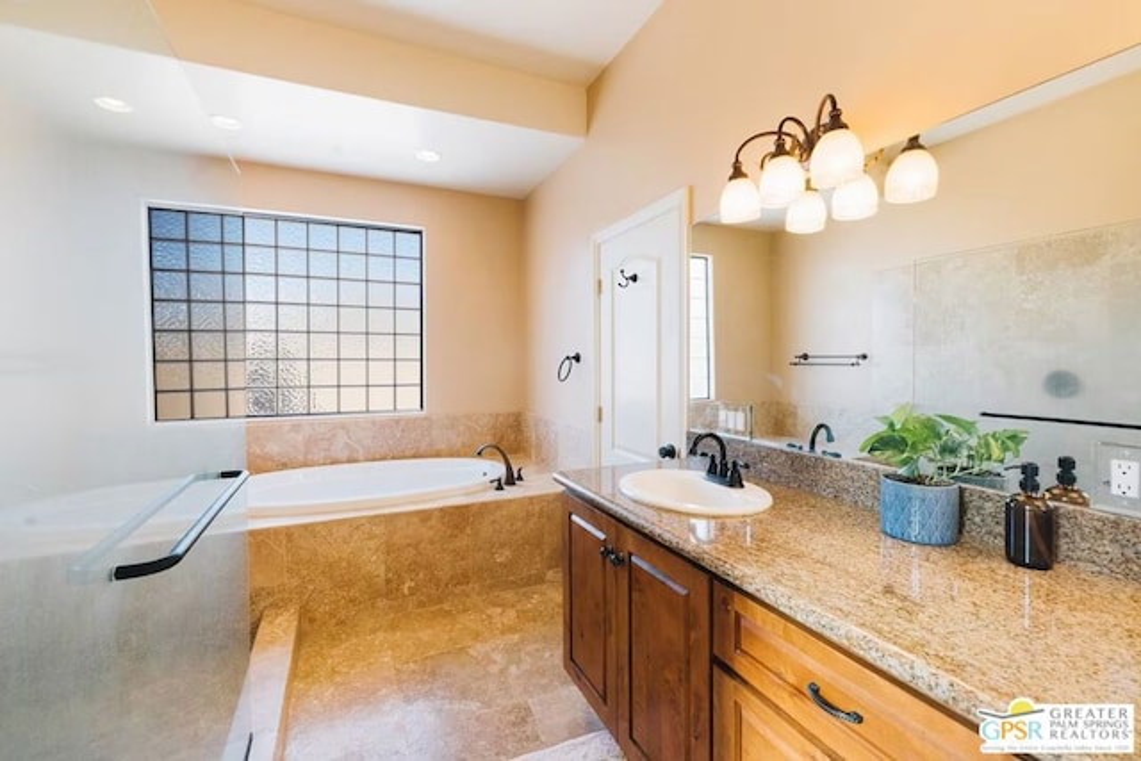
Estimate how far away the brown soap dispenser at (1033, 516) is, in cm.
97.9
